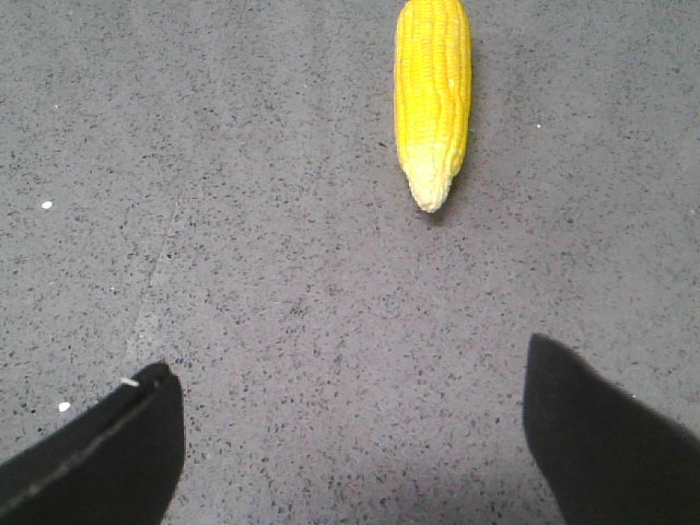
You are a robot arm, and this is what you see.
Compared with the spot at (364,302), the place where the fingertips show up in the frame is lower.
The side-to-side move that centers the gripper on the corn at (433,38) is 5.1 cm right.
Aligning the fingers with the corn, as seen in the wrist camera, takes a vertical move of 7.6 cm up.
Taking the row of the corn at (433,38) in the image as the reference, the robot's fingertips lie below it.
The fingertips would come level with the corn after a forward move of 27.8 cm.
